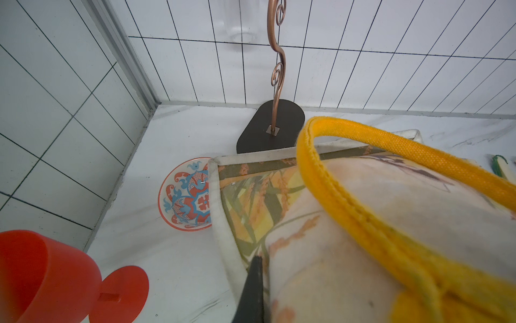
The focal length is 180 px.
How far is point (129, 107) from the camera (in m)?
0.417
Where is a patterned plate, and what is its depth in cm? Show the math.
Position in the image: (183, 197)
Endpoints: (183, 162), (184, 230)
Apparent size = sqrt((184 - 183)^2 + (230 - 162)^2) = 68 px
Real size ≈ 10.7 cm
Depth = focal length * real size / apparent size = 180 * 10.7 / 68 = 28.3 cm
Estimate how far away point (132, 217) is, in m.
0.311
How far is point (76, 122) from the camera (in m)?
0.303
